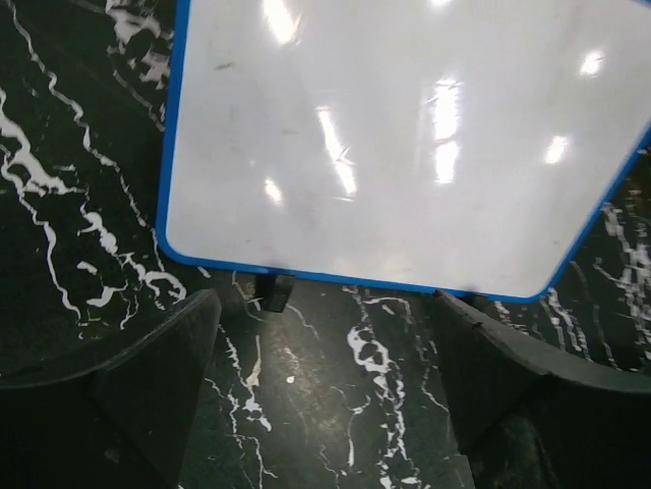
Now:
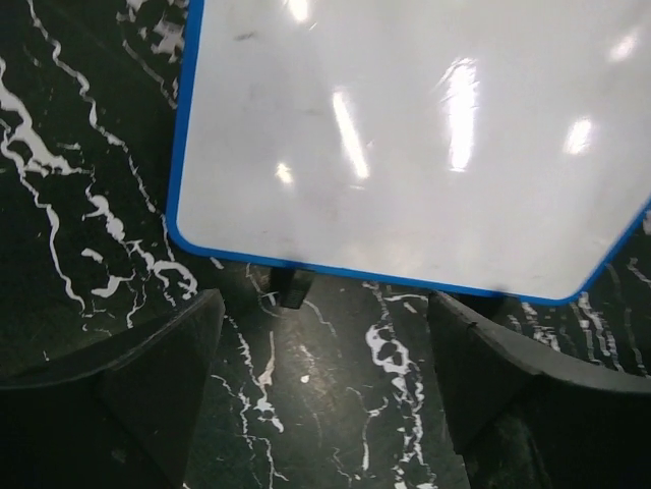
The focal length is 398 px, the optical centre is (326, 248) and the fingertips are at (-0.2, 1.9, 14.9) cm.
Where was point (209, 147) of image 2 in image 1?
[194, 163]
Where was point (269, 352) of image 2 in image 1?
[255, 355]
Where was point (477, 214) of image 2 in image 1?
[448, 220]
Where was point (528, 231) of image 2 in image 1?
[493, 234]
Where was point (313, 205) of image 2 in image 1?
[293, 215]
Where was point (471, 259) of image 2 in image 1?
[444, 261]
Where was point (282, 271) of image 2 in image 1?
[266, 277]
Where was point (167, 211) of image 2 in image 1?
[157, 224]
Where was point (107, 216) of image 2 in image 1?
[100, 231]
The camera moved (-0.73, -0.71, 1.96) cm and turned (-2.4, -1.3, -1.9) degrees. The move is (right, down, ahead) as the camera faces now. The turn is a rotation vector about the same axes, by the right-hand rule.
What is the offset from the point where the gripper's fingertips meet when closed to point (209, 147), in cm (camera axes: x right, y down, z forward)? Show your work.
Same point in image 1: (194, 163)
Lens distortion: small
Without the rotation = (194, 163) rotated by (2.4, 1.3, 1.9) degrees = (206, 142)
Shift in y = 142 - 147 = -5 px, too small to triangulate
Depth by eye ~ 19.2 cm
Right of the camera = (x - centre x) * depth / focal length = (209 - 326) * 19.2 / 398 = -5.6 cm
Down from the camera = (y - centre y) * depth / focal length = (147 - 248) * 19.2 / 398 = -4.9 cm
Offset = (right, down, depth) - fingertips = (-5.6, -4.9, 19.2) - (-0.2, 1.9, 14.9) = (-5.4, -6.8, 4.3) cm
If I closed now, would that point be between the fingertips? no
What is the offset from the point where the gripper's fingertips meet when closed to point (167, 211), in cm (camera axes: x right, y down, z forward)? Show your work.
Same point in image 1: (157, 224)
Lens distortion: small
Without the rotation = (157, 224) rotated by (2.4, 1.3, 1.9) degrees = (168, 202)
Shift in y = 202 - 211 = -9 px, too small to triangulate
Depth by eye ~ 20.7 cm
Right of the camera = (x - centre x) * depth / focal length = (167 - 326) * 20.7 / 398 = -8.3 cm
Down from the camera = (y - centre y) * depth / focal length = (211 - 248) * 20.7 / 398 = -1.9 cm
Offset = (right, down, depth) - fingertips = (-8.3, -1.9, 20.7) - (-0.2, 1.9, 14.9) = (-8.1, -3.8, 5.8) cm
If I closed now, would that point be between the fingertips? no
